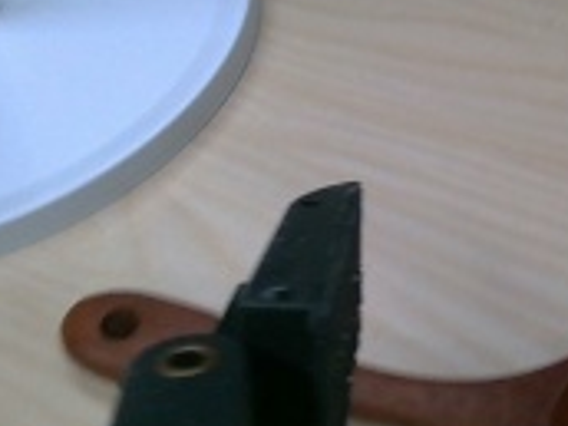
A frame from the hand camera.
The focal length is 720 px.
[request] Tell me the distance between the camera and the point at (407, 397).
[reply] 0.167 metres
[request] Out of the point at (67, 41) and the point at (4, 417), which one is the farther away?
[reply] The point at (67, 41)
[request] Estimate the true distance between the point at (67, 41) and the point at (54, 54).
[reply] 0.008 metres
